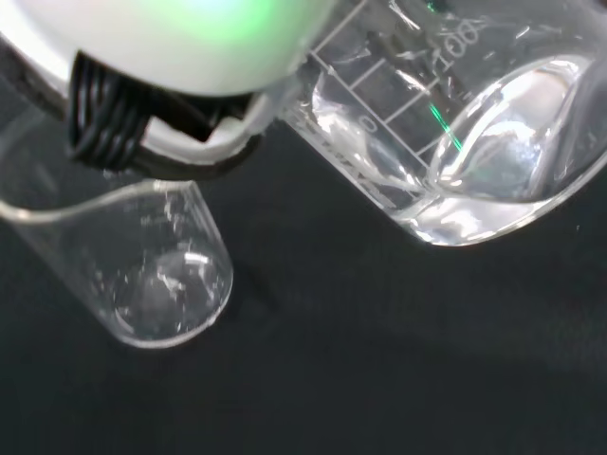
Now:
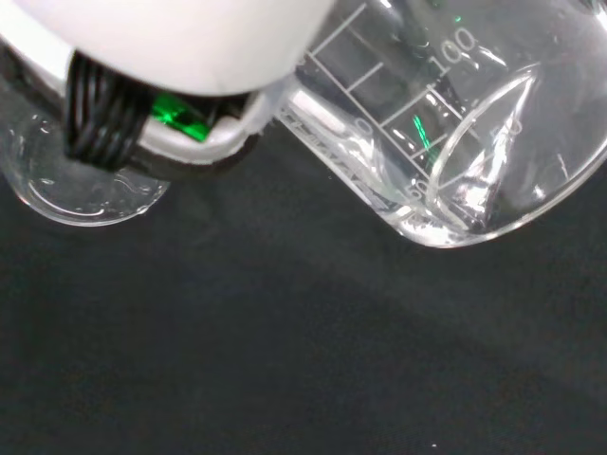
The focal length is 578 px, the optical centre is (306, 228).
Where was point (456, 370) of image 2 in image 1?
[533, 399]
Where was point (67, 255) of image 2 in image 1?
[160, 373]
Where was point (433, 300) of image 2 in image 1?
[492, 336]
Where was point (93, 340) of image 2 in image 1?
[188, 440]
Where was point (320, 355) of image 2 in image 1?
[390, 413]
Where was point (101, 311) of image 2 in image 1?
[191, 414]
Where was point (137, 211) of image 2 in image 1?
[207, 321]
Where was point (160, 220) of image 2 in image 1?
[229, 326]
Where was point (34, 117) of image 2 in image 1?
[123, 272]
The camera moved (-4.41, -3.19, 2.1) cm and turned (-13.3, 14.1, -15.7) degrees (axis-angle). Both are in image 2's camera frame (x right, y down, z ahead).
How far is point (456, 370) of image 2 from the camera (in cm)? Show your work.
Same point in image 1: (533, 399)
Lens distortion: small
With the camera's turn undone = (533, 399) rotated by (13.3, -14.1, 15.7) degrees = (344, 287)
Parallax in x = 344 − 456 = -112 px
Pixels from centre = 344 − 306 = 38 px
Depth = (focal length × move right − pixels from centre × move ahead) / parallax = (578 × (-4.41) − 38 × 2.1) / (-112) = (-2548.98 − 79.8) / (-112) = -2628.78 / (-112) = 23.5 cm
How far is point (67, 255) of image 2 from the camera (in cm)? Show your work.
Same point in image 1: (160, 373)
Lens distortion: small
With the camera's turn undone = (160, 373) rotated by (13.3, -14.1, 15.7) degrees = (-17, 176)
Parallax in x = -17 − 67 = -84 px
Pixels from centre = -17 − 306 = -323 px
Depth = (focal length × move right − pixels from centre × move ahead) / parallax = (578 × (-4.41) − (-323) × 2.1) / (-84) = (-2548.98 − (-678.3)) / (-84) = -1870.68 / (-84) = 22.3 cm
